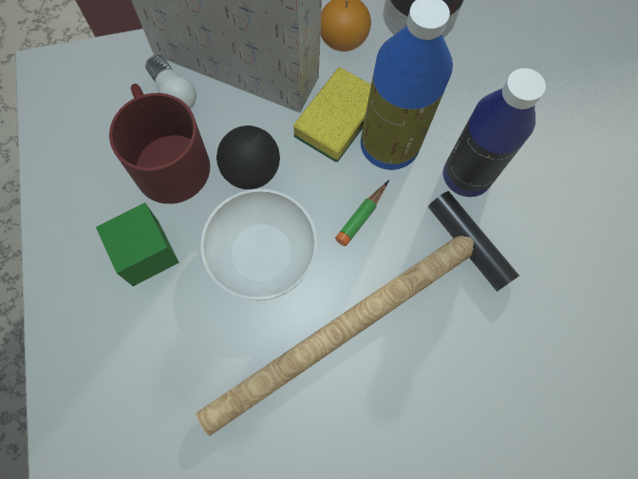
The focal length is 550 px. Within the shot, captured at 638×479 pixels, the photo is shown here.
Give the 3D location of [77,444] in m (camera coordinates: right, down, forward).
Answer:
(-0.231, 0.196, 0.515)

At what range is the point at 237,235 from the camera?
1.907ft

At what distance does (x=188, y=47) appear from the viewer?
0.607 metres

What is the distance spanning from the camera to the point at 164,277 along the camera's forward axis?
0.569 meters

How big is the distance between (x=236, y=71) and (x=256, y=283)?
0.781 ft

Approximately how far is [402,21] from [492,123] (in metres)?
0.224

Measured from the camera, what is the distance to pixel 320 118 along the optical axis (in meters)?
0.603

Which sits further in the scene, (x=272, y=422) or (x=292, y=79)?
(x=292, y=79)

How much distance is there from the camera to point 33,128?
0.621 m

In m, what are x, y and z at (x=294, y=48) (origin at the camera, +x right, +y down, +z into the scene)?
(-0.023, -0.182, 0.528)

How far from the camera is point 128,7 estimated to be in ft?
3.438

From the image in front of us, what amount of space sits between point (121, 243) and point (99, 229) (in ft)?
0.093

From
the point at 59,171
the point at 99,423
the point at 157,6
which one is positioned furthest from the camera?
the point at 59,171

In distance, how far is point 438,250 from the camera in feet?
1.853

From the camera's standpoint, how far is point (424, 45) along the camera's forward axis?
1.460 ft

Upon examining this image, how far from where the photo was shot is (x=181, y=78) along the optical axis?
0.602m

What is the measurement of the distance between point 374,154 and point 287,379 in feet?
0.825

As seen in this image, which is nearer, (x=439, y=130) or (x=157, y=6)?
(x=157, y=6)

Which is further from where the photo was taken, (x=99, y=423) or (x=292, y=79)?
(x=292, y=79)

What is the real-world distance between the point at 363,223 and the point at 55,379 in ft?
1.143

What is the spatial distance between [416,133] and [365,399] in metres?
0.262

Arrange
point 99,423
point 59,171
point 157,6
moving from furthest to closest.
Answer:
point 59,171
point 157,6
point 99,423

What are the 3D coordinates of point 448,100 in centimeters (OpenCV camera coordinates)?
(14.8, -16.0, 64.4)
